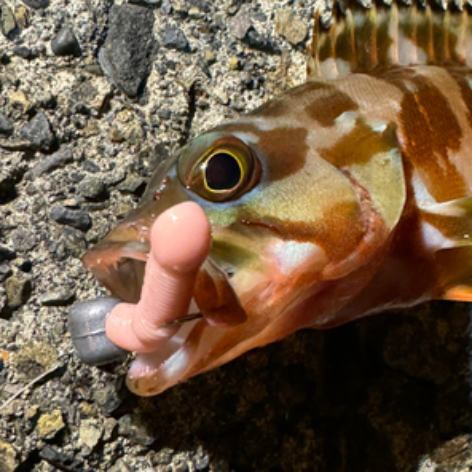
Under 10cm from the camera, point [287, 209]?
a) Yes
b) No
b) No
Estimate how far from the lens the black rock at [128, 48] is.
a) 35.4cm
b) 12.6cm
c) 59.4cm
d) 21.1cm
d) 21.1cm
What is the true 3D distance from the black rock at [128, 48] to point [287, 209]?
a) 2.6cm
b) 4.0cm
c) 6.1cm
c) 6.1cm
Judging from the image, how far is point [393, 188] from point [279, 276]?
2.5cm
